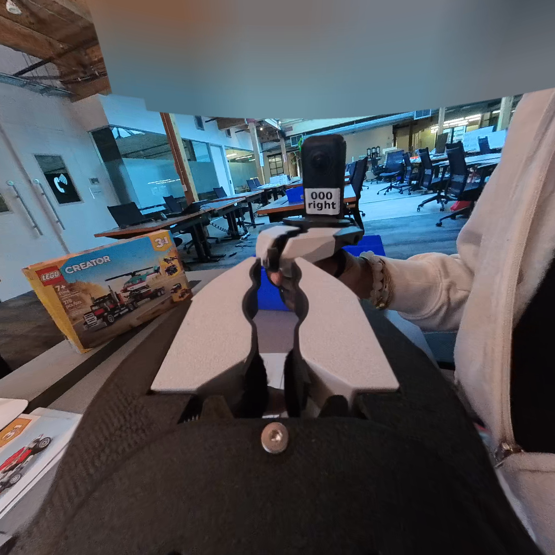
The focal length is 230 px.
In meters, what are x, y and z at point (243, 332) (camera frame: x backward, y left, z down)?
(-0.079, 0.011, 0.019)

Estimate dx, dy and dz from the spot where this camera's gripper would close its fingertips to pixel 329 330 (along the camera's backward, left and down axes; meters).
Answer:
(0.064, -0.019, 0.028)

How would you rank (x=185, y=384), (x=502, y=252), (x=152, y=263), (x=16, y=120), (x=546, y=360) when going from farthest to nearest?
(x=16, y=120)
(x=152, y=263)
(x=502, y=252)
(x=546, y=360)
(x=185, y=384)

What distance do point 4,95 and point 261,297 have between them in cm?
572.3

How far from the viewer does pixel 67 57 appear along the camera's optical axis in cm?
378.2

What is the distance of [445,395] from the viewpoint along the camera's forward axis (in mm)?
61

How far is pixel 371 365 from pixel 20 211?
542.4 centimetres

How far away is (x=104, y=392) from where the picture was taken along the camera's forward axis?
0.062 meters

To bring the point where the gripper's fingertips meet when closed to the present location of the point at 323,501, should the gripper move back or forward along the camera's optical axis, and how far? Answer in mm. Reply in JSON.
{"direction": "back", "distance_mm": 103}

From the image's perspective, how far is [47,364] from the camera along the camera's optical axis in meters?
0.468

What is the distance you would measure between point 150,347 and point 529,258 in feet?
0.738

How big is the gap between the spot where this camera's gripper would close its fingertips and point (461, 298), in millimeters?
267

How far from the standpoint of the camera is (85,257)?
1.509 feet

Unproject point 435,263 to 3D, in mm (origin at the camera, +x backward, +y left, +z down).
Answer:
(-297, -202, -18)

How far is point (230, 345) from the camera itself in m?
0.075

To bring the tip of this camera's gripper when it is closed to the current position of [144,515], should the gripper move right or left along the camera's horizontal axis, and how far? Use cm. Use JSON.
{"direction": "left", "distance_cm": 2.2}

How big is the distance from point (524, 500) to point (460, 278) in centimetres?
21.1

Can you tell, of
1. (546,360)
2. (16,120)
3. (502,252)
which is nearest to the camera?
(546,360)

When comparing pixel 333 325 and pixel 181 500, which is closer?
pixel 181 500

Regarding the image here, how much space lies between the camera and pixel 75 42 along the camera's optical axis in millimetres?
3618

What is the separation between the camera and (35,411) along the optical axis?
0.353 meters

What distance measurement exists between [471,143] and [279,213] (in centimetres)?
427.5

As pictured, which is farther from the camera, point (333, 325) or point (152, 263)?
point (152, 263)

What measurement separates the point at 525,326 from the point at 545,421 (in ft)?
0.181

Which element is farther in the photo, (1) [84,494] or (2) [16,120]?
(2) [16,120]

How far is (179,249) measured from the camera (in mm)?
4431

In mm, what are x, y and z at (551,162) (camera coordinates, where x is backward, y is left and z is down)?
(-144, -169, -71)
